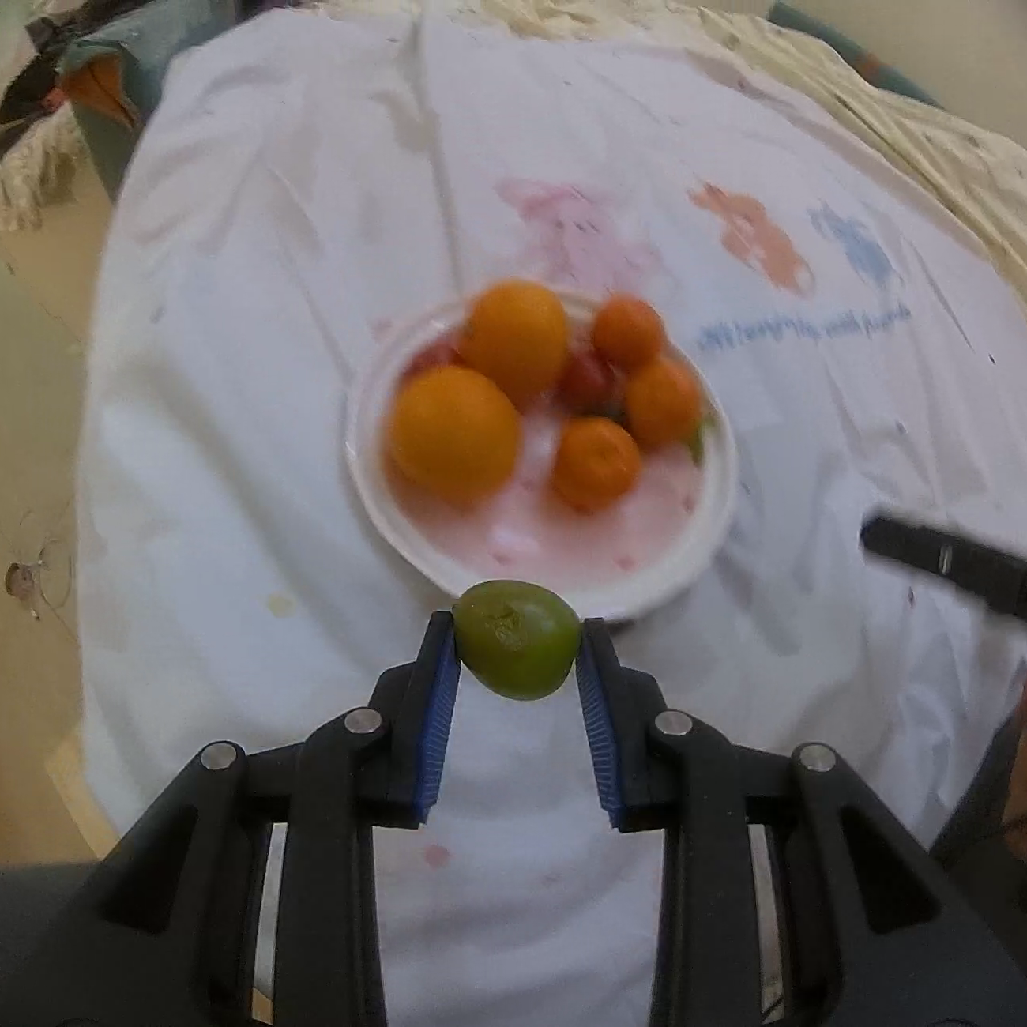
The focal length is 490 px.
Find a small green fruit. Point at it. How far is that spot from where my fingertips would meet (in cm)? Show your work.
Where the fingertips would meet: at (515, 634), depth ≈ 13.1 cm
Small green fruit: at (519, 633), depth ≈ 10.7 cm
Forward = object depth − fingertip depth = 10.7 − 13.1 = -2.4 cm
Right of the fingertips ≈ 0.1 cm
Down from the fingertips ≈ -0.7 cm
Straight-line distance = √(forward² + right² + down²) = √((-2.4)² + 0.1² + (-0.7)²) = 2.5 cm
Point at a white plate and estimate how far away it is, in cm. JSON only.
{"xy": [641, 590], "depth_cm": 20.8}
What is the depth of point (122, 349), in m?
0.210
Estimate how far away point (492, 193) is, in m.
0.320
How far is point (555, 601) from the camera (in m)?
0.117
